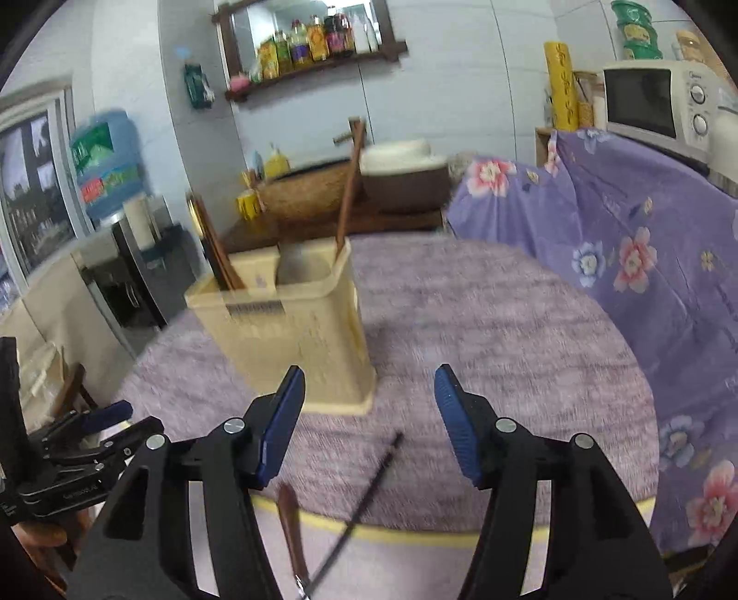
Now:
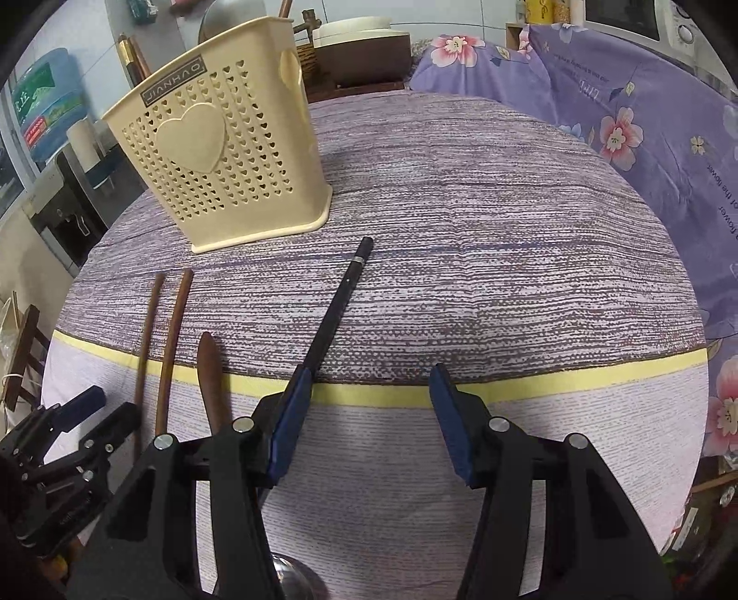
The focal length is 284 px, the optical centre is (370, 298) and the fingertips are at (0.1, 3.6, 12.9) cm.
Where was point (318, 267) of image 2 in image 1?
[364, 447]
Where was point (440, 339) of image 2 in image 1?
[439, 508]
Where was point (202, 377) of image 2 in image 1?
[282, 514]
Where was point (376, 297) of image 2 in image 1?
[401, 475]
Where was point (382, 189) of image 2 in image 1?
[414, 380]
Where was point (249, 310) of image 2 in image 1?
[313, 470]
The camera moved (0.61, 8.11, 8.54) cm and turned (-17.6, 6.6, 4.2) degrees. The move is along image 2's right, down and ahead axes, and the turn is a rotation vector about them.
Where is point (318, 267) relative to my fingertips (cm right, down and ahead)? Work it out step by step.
Same point in image 1: (364, 447)
Lens distortion: too large to triangulate
Depth ≈ 17.9 cm
Right of the camera = (x − centre x) × depth ÷ focal length = (318 − 370) × 17.9 ÷ 284 = -3.3 cm
Down from the camera = (y − centre y) × depth ÷ focal length = (267 − 298) × 17.9 ÷ 284 = -2.0 cm
Offset = (right, down, depth) − fingertips = (-3.3, -2.0, 17.9) − (0.1, 3.6, 12.9) = (-3.4, -5.6, 5.0) cm
Between the fingers? no
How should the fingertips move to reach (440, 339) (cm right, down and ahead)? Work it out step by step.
Same point in image 1: (439, 508)
Lens distortion: too large to triangulate
Depth ≈ 13.6 cm
Right of the camera ≈ 3.5 cm
Down from the camera ≈ 2.1 cm
Offset = (right, down, depth) − fingertips = (3.5, 2.1, 13.6) − (0.1, 3.6, 12.9) = (3.4, -1.5, 0.7) cm
Between the fingers? maybe
